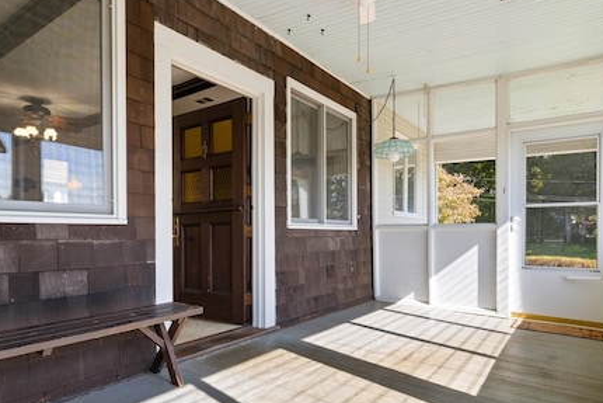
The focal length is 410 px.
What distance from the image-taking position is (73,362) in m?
2.38

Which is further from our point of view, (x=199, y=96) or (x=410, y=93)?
(x=410, y=93)

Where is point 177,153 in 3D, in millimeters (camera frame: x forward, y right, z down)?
(4971, -1519, -568)

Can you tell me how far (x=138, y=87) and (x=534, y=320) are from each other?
191 inches

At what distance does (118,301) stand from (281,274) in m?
1.93

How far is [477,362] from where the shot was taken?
3221mm

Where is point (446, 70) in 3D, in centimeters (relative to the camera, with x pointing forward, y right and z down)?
(521, 176, -157)

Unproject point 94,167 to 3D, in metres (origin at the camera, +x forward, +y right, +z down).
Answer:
(2.63, -1.35, -0.21)

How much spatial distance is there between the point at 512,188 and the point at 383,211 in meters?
1.73

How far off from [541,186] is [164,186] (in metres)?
4.31

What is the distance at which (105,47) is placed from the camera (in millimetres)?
2742

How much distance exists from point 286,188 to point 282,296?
1.17 m

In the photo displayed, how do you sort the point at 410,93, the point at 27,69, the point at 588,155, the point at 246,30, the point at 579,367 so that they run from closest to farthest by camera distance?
the point at 27,69, the point at 579,367, the point at 246,30, the point at 588,155, the point at 410,93

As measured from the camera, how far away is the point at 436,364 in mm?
3163

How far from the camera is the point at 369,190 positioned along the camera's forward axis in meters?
6.10

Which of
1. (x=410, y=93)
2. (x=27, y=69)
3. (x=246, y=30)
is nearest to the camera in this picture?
(x=27, y=69)

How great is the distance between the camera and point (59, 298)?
92.3 inches

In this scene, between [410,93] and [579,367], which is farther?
[410,93]

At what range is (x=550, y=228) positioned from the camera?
4.87 metres

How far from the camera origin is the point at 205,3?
11.6 feet

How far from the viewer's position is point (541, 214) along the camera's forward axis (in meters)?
4.92

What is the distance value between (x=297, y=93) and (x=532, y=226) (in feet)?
10.5

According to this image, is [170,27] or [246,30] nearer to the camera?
[170,27]
